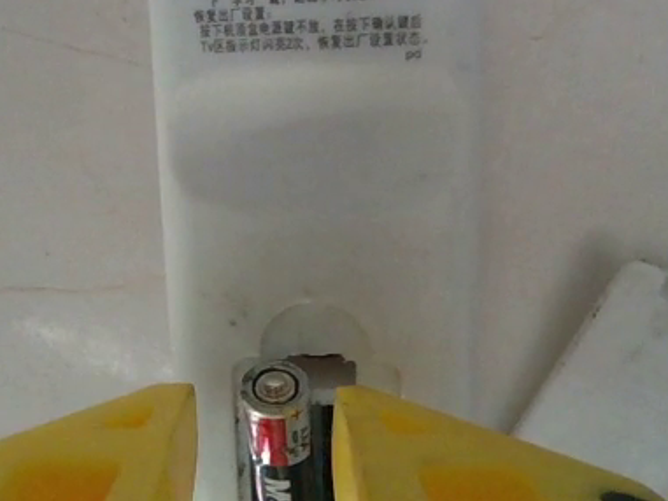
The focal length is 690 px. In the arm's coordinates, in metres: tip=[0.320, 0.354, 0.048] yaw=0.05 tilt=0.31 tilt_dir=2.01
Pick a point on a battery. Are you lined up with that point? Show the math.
Battery: at (277, 389)
Where the gripper would land: (268, 408)
Gap right in the image ≈ 0.001 m
Gap up in the image ≈ 0.001 m
Image right, in the arm's axes = (cos(yaw), sin(yaw)) = (cos(0.05), sin(0.05)) = (0.999, 0.050)
Image up, in the arm's axes = (-sin(yaw), cos(yaw)) = (-0.050, 0.999)
Move = gap right × image right + gap up × image up = 0.001 × (0.999, 0.050) + 0.001 × (-0.050, 0.999) = (0.001, 0.001) m
Goal = tip + move = (0.320, 0.354) + (0.001, 0.001) = (0.321, 0.355) m
Length of the move = √(0.001² + 0.001²) = 0.001 m
Lined up (within 0.02 m)? 0.001 < 0.02, so yes
